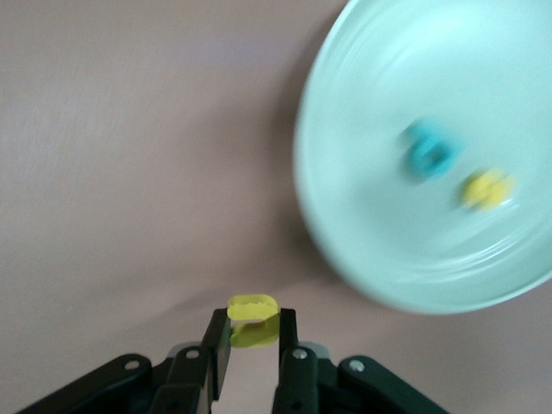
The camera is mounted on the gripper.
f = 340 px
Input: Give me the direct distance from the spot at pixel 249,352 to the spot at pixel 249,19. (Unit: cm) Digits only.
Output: 19.9
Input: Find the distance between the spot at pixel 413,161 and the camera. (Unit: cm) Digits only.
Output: 19.0
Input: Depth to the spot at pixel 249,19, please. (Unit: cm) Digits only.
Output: 16.8
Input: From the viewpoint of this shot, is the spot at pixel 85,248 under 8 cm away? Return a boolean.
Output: false
